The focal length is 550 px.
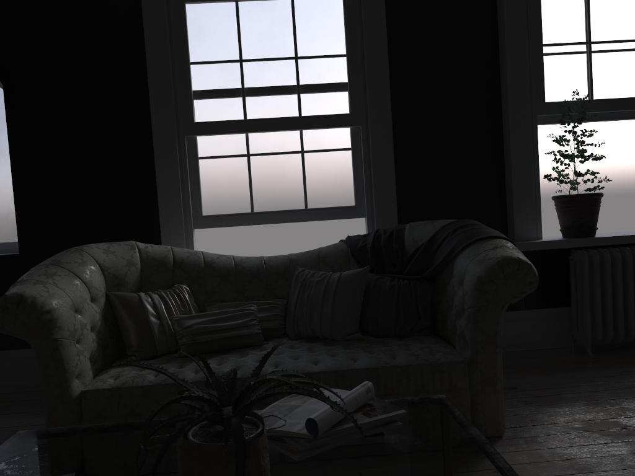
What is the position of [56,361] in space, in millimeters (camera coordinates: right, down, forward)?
(-1292, 558, 2724)

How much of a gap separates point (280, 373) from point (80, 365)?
1977 millimetres

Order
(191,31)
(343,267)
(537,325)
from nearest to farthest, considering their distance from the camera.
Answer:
(343,267) → (191,31) → (537,325)

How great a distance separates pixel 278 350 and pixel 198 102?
213 centimetres

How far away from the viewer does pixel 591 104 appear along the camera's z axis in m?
4.39

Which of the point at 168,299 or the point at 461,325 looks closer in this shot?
the point at 461,325

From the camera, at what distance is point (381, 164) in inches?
169

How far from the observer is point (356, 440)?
1.53 m

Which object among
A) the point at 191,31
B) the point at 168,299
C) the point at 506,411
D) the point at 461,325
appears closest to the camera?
the point at 461,325

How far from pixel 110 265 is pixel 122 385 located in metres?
0.91

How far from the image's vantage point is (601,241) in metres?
4.26

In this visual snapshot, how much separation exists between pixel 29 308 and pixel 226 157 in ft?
6.69

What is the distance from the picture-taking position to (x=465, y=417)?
66.2 inches

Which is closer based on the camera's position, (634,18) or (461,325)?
(461,325)

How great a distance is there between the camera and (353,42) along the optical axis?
4259mm

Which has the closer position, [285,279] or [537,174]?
[285,279]

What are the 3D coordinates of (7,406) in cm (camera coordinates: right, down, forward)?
(-223, 114, 397)

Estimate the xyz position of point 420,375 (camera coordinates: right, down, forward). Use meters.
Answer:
(0.53, 0.65, 2.83)

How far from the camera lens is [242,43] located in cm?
424

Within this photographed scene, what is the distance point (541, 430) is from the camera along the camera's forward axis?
2921 mm

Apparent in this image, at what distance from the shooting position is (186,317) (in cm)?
327

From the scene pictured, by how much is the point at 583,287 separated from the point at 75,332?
11.7 ft

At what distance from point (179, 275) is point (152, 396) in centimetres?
107
